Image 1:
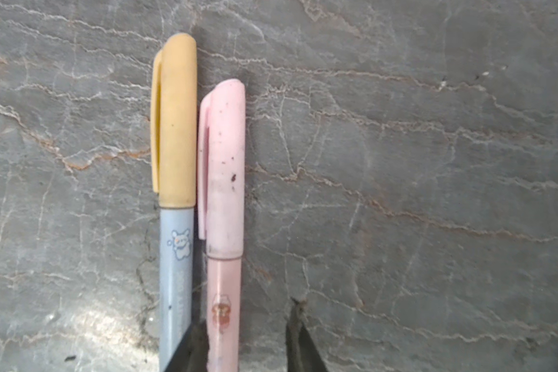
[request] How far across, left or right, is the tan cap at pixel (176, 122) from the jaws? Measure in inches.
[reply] 0.9 left
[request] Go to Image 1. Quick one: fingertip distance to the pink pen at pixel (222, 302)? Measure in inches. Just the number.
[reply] 0.7
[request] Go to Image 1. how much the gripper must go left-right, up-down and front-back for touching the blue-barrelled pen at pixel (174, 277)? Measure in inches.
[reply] 0.9 left; 0.1 up; 0.8 forward
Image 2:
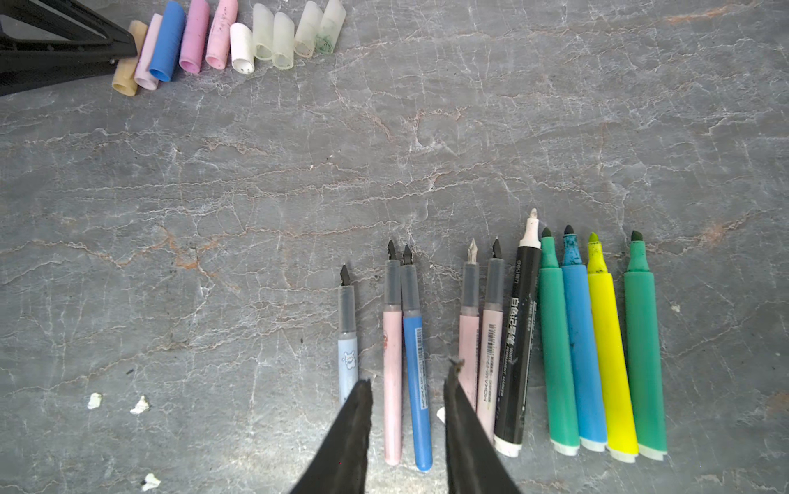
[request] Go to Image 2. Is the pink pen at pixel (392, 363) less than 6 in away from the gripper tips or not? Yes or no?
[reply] yes
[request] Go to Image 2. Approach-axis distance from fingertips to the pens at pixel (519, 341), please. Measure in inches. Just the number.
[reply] 2.4
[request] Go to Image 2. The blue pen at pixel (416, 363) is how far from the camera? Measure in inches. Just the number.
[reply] 6.6
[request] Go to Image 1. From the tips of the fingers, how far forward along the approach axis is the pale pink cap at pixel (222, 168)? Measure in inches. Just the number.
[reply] 1.4
